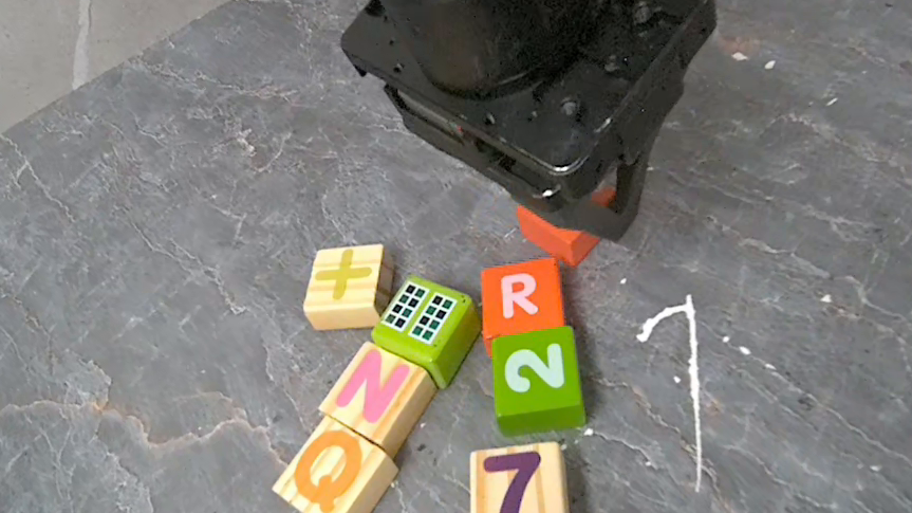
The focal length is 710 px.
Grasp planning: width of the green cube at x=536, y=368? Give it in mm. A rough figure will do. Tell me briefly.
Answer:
29 mm wide.
